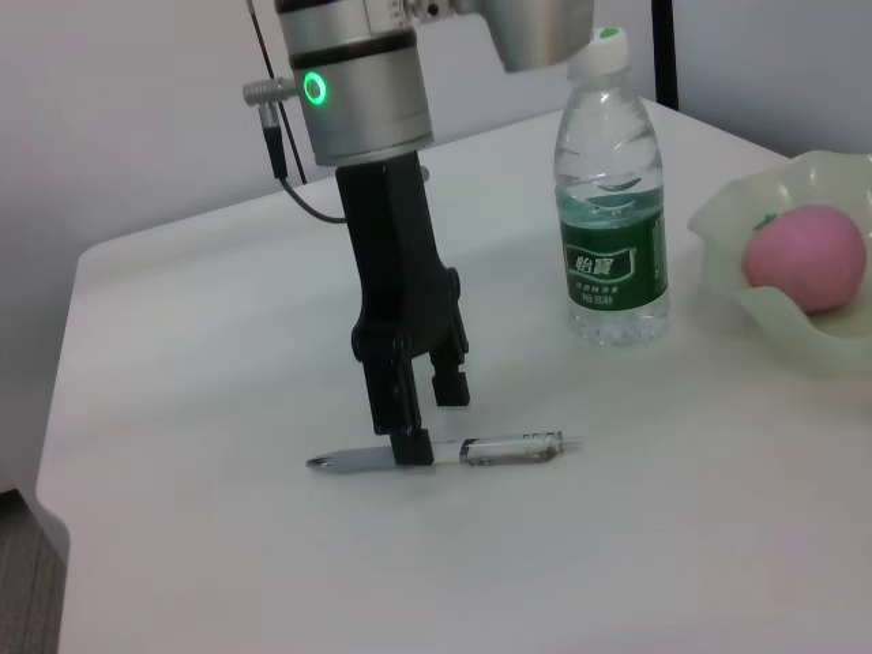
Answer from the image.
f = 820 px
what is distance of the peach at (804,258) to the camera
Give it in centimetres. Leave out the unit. 46
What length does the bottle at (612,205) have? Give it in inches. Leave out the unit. 7
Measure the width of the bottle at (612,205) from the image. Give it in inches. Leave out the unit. 2
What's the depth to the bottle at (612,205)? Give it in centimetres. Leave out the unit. 44
